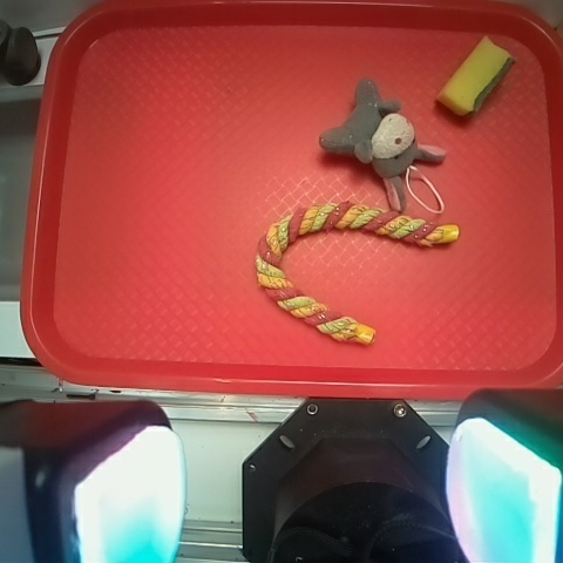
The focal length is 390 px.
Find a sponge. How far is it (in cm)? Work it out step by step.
Pixel: (475, 75)
Opposite edges: (460, 66), (492, 92)
Apparent span = √((492 − 460)² + (92 − 66)²) = 41 px
Actual span ≈ 3.2 cm
Depth = focal length × actual span / apparent span = 390 × 3.2 / 41 = 30.4 cm
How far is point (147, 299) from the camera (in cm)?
29.9
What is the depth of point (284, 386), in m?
0.275
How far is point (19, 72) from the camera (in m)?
0.316
